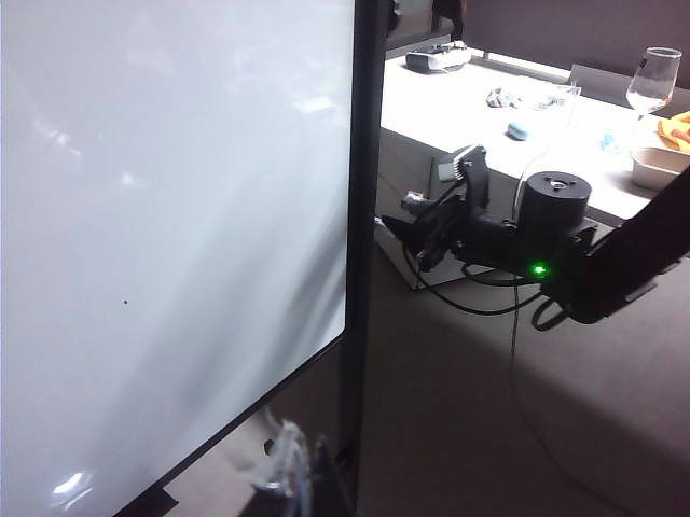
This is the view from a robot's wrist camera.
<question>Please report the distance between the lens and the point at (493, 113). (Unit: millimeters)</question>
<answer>Roughly 1305mm from the viewpoint.</answer>
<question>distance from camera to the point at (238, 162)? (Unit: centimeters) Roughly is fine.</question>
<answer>It's about 44cm away.</answer>
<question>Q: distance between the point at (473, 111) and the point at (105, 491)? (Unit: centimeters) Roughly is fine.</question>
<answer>I get 119cm.</answer>
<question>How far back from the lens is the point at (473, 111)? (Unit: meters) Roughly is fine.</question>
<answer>Depth: 1.32m.</answer>
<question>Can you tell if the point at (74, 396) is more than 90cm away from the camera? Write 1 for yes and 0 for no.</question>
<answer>0</answer>
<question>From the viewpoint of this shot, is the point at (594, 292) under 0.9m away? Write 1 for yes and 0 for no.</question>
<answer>1</answer>
